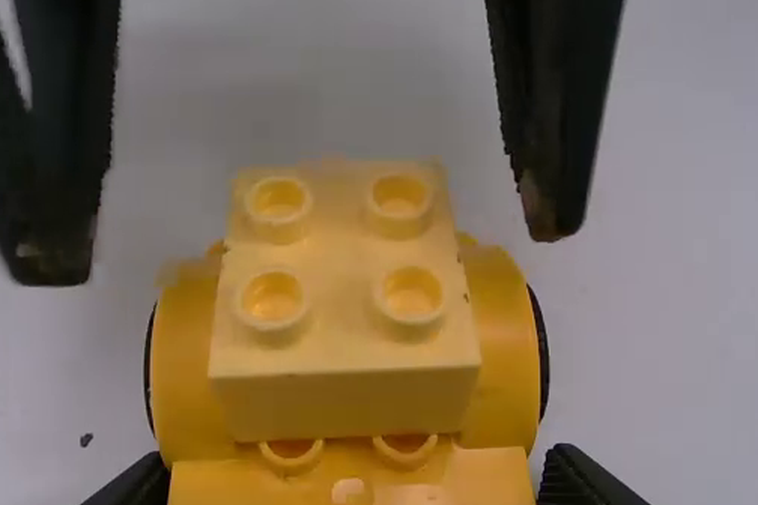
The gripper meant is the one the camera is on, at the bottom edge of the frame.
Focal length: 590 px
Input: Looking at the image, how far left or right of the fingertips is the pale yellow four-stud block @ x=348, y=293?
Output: Just about 0.2 centimeters to the left.
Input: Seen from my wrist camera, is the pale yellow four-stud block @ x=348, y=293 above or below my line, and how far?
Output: Roughly 3.6 centimeters up.
